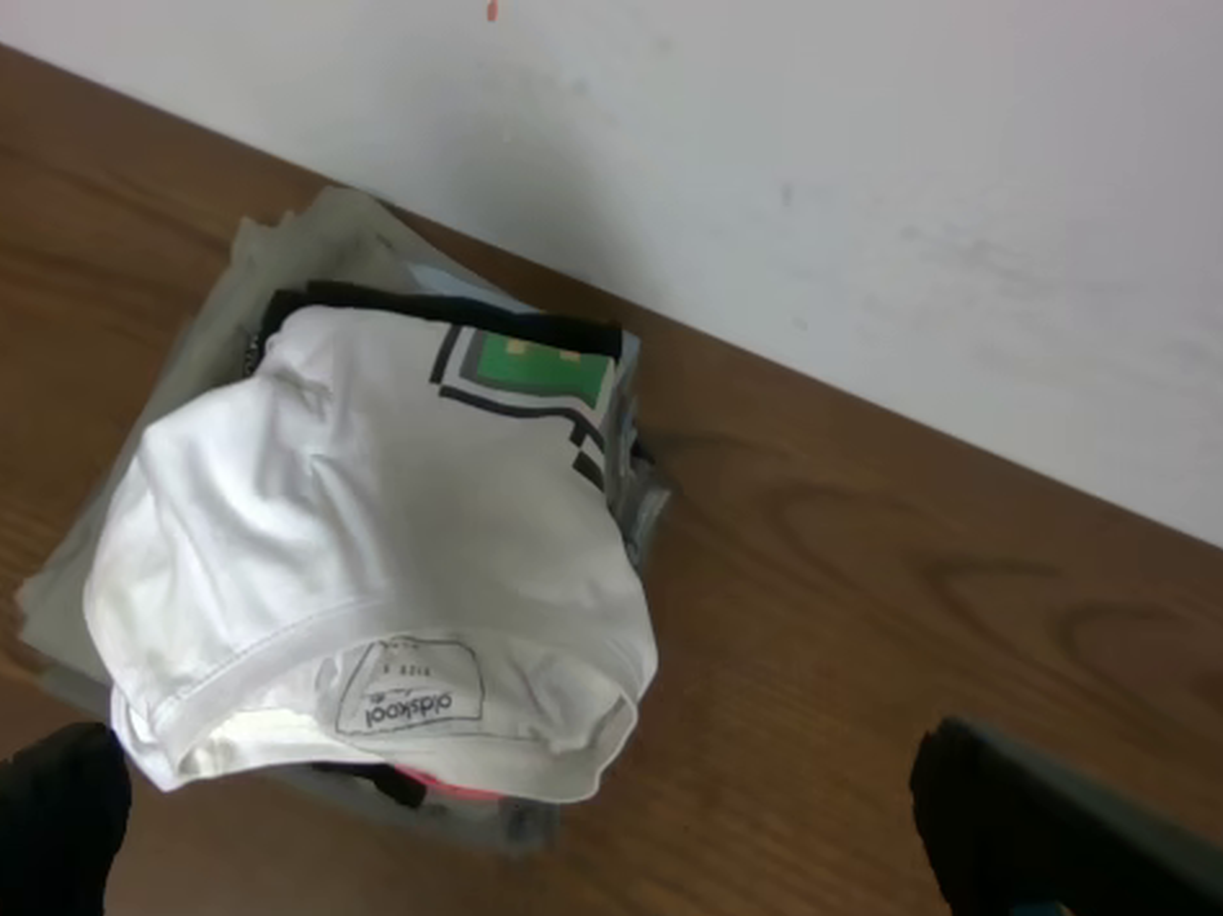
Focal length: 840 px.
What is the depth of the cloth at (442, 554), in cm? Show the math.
Actual span: about 22.1 cm
Opposite edges: (100, 543), (627, 561)
Apparent span = sqrt((627 - 100)^2 + (561 - 543)^2) = 527 px
Depth = focal length * actual span / apparent span = 840 * 22.1 / 527 = 35.2 cm
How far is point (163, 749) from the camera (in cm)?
31.5
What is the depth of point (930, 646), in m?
0.511
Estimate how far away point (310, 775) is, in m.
0.399
